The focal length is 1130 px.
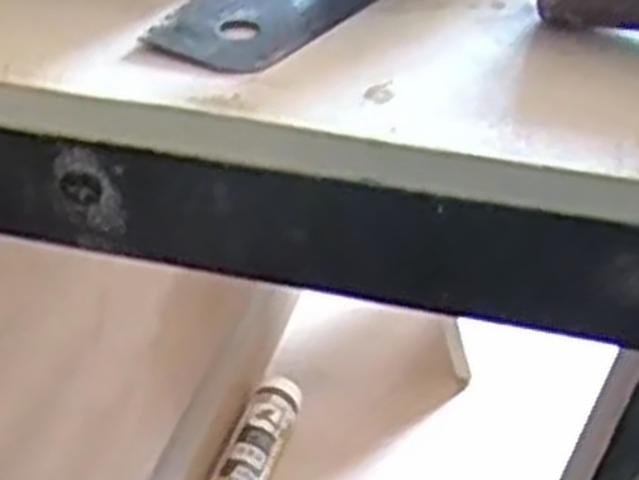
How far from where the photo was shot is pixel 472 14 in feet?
0.737

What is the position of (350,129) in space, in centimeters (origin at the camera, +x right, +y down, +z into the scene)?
(0.5, -1.8, 18.8)

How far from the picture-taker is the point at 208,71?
201mm

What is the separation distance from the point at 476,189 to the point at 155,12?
0.078 meters

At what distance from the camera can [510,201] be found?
0.595 feet

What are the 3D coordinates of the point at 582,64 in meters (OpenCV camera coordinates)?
(0.048, -0.032, 0.207)

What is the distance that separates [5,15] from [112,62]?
1.30 inches

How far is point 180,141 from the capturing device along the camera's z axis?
193mm

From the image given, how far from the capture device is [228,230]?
0.657ft

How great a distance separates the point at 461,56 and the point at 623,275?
0.175ft

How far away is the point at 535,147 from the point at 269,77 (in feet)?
0.162

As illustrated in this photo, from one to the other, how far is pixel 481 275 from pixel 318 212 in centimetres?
2.9

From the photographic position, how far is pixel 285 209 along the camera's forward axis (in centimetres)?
19.5

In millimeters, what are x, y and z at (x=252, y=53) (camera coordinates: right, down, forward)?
(-12, -34, 207)

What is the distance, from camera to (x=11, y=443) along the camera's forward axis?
26.32 inches

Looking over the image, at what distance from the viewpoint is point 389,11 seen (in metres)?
0.229

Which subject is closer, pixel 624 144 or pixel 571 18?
pixel 624 144

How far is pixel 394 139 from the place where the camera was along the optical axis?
0.609ft

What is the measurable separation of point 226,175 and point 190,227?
1.4 centimetres

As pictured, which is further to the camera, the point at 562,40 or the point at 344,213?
the point at 562,40
